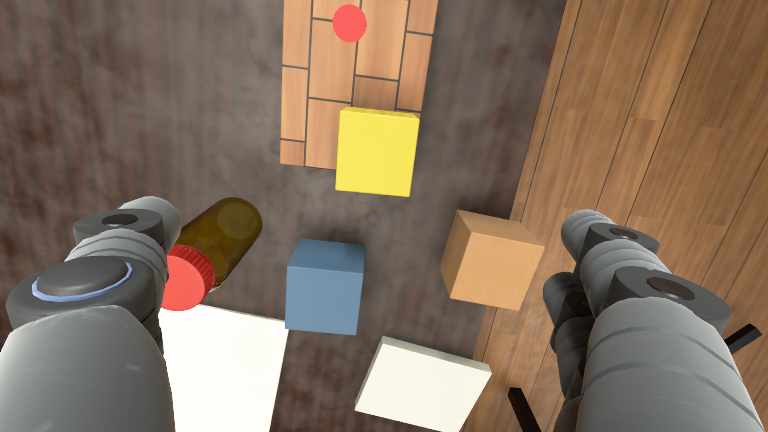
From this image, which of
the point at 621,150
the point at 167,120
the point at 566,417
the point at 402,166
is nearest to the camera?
the point at 566,417

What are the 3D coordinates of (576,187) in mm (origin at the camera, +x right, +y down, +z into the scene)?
(680, -101, 1251)

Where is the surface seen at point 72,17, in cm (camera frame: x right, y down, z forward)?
(-34.2, -21.8, 38.9)

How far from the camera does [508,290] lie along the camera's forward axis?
1.399ft

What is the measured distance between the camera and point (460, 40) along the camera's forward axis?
0.404 m

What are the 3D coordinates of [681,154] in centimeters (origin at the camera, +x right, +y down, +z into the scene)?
(102.3, -21.1, 121.7)

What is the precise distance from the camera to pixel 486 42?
1.329 feet

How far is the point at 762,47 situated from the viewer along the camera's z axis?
1104 mm

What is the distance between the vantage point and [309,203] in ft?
1.535

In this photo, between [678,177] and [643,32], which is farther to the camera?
[678,177]

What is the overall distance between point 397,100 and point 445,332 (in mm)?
350

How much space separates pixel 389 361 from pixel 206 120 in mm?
418

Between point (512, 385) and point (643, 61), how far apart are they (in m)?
1.336

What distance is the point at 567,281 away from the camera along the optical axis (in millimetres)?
153

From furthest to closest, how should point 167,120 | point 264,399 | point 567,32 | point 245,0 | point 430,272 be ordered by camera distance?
point 567,32 → point 264,399 → point 430,272 → point 167,120 → point 245,0

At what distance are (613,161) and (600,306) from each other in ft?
4.450

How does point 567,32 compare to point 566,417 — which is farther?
point 567,32

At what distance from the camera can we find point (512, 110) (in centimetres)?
43.1

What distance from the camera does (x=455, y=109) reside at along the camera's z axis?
430 mm

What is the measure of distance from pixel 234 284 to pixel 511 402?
1465 mm

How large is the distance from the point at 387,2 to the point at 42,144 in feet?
1.476

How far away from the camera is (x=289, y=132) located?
1.353 feet

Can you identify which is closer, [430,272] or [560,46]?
[430,272]
